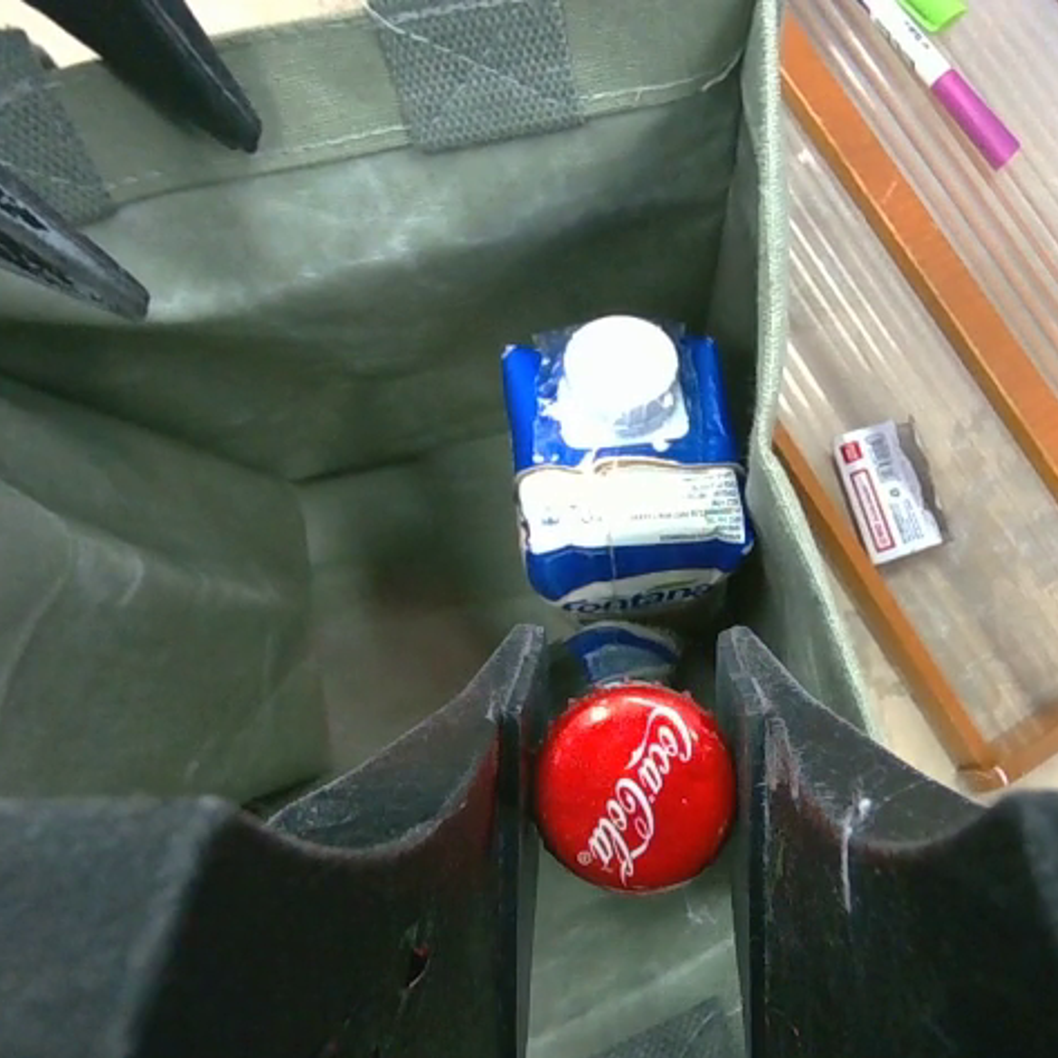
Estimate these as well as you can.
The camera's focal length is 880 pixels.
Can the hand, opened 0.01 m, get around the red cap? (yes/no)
no

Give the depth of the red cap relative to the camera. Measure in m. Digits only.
0.115

